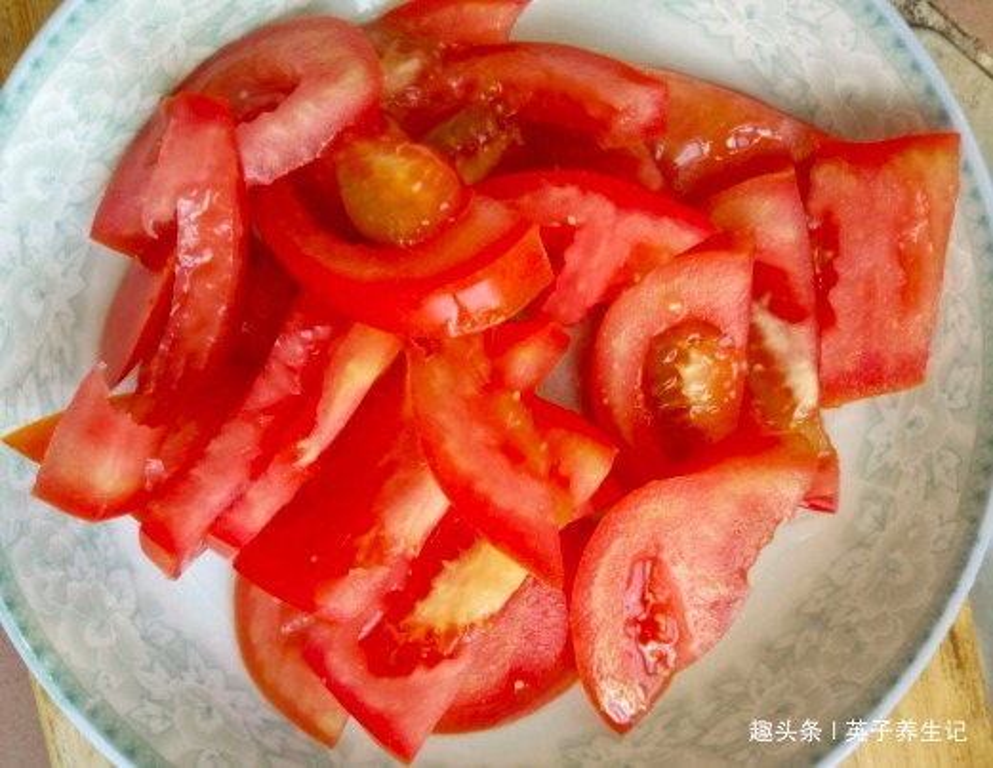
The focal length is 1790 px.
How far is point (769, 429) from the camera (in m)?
0.34
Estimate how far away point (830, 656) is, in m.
0.35
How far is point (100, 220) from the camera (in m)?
0.32
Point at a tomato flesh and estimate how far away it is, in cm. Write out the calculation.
Pixel: (412, 275)
Endpoints: (263, 237), (546, 282)
Span in the image = √((546 − 263)² + (282 − 237)²) = 287 px
Real span ≈ 4.9 cm
Distance from the camera = focal length × real span / span in the image = 1790 × 4.9 / 287 = 30.6 cm
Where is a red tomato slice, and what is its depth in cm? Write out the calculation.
Pixel: (784, 321)
Endpoints: (757, 176), (814, 507)
Span in the image = √((814 − 757)² + (507 − 176)²) = 336 px
Real span ≈ 6.3 cm
Distance from the camera = focal length × real span / span in the image = 1790 × 6.3 / 336 = 33.6 cm
